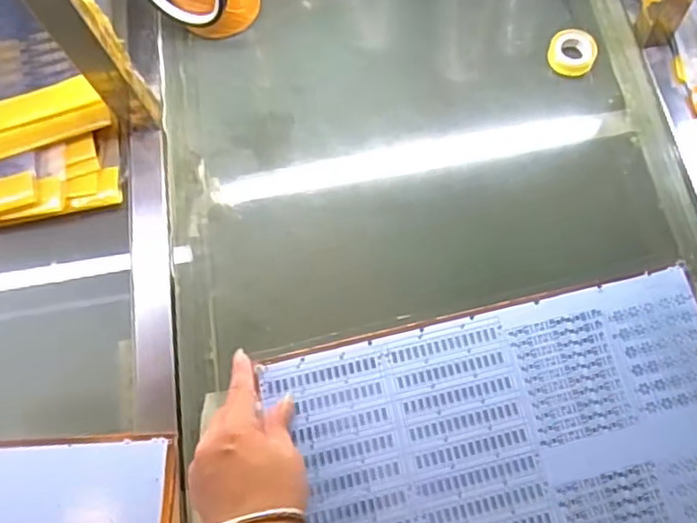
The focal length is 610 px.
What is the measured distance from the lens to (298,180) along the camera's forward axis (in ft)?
1.845

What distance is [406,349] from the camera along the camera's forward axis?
1.636ft

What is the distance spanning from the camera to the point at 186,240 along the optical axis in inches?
21.93

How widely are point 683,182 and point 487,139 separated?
181 mm

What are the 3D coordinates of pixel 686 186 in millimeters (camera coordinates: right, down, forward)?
(304, -68, 518)

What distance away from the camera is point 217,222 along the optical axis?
0.563 m

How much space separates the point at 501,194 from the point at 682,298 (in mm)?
177

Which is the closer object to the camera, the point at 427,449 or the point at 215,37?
the point at 427,449

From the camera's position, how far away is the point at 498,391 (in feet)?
1.579

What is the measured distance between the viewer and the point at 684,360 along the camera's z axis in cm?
47.0

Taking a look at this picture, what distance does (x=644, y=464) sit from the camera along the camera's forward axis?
451 mm

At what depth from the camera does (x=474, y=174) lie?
550mm

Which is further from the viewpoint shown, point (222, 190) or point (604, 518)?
point (222, 190)

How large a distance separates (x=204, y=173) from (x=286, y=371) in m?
0.205

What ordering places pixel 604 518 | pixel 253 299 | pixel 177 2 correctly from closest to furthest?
pixel 604 518 → pixel 253 299 → pixel 177 2

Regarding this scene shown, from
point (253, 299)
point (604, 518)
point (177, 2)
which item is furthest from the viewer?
point (177, 2)

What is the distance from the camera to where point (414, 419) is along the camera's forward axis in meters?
0.482

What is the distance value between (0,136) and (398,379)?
1.346ft

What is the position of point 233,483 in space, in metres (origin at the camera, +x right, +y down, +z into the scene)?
(-0.072, 0.142, 0.405)

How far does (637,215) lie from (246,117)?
374 millimetres

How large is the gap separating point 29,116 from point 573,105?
0.496 meters

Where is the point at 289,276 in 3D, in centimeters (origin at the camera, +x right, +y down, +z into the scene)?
(-5.0, 1.3, 54.0)

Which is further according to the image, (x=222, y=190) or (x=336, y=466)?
(x=222, y=190)
